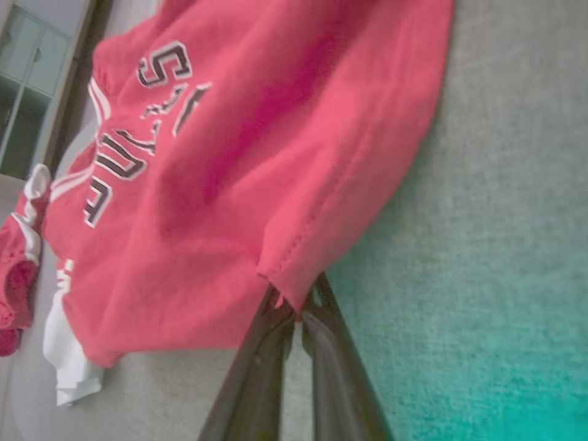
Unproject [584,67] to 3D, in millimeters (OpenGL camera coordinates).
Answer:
(78, 42, -81)

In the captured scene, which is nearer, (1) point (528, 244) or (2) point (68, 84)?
(1) point (528, 244)

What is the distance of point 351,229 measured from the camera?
90 mm

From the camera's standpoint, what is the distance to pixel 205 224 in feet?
0.36

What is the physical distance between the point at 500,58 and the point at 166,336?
143 mm

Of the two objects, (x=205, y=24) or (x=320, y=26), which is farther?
(x=205, y=24)

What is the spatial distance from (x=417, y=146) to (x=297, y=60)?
0.165ft

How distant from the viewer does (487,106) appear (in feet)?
0.30

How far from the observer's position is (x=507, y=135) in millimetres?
88

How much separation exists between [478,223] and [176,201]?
9.7 cm

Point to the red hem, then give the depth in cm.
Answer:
(295, 263), 8.4 cm

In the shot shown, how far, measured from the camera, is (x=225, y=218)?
4.27 inches

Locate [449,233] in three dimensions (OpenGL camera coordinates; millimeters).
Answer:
(47, -4, -91)

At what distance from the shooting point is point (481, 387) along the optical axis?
0.08 metres

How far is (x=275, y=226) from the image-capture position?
0.09m

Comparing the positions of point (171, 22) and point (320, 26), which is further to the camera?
point (171, 22)

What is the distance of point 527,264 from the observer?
0.254ft

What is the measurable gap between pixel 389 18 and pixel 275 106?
0.153ft
